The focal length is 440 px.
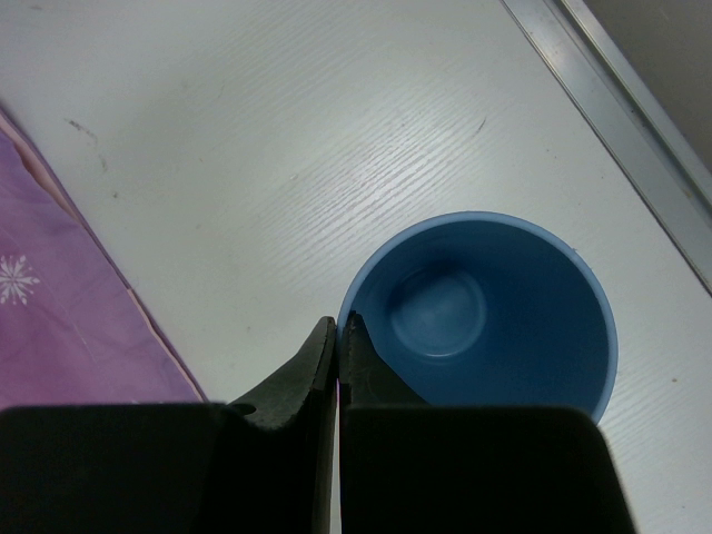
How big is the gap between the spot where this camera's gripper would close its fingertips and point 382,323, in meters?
0.068

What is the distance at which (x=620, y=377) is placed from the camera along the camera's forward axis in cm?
25.9

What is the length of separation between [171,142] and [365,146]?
12.4 centimetres

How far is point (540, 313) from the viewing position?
16.8 centimetres

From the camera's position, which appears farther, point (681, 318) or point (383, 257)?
point (681, 318)

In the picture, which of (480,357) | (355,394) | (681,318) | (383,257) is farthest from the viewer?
(681,318)

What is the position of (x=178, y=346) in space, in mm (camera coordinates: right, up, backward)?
(-113, -48, -276)

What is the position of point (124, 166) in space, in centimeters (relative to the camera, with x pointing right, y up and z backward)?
(-15.1, 6.7, -28.1)

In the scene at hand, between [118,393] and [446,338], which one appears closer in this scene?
[446,338]

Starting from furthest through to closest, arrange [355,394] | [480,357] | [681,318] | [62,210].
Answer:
[62,210] → [681,318] → [480,357] → [355,394]

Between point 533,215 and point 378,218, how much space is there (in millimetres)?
93

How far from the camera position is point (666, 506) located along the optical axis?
25.6 centimetres

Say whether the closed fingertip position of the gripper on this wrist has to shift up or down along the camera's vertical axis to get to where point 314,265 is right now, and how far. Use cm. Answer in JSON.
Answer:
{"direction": "up", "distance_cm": 2.2}

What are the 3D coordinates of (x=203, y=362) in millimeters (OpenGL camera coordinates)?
(-98, -58, -276)

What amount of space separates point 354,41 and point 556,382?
0.228 m

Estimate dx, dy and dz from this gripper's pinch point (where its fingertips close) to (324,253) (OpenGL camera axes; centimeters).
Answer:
(-1.6, 3.0, -12.2)

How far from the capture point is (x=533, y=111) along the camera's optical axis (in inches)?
10.37

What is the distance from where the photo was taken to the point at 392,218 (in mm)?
269

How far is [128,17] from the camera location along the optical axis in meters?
0.282

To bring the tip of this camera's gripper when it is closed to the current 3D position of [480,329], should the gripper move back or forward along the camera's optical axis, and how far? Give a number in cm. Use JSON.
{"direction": "forward", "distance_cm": 6.5}

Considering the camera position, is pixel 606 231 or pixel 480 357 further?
pixel 606 231

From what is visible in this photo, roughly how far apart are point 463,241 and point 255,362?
6.31 inches

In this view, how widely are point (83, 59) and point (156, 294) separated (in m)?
0.161

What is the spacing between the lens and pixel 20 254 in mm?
281

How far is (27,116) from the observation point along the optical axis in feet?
0.937

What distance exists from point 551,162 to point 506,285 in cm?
11.7

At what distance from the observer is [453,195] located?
0.266 meters
